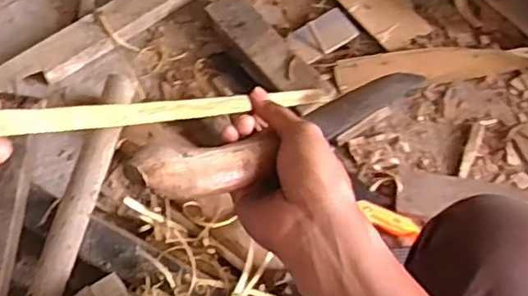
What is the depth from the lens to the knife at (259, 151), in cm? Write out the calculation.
Opposite edges: (137, 173), (428, 84)
Physical size across the view: about 25.2 cm
Apparent size = sqrt((428 - 137)^2 + (173 - 84)^2) = 304 px
Focal length: about 620 px
Distance from the camera = focal length * physical size / apparent size = 620 * 25.2 / 304 = 51.4 cm
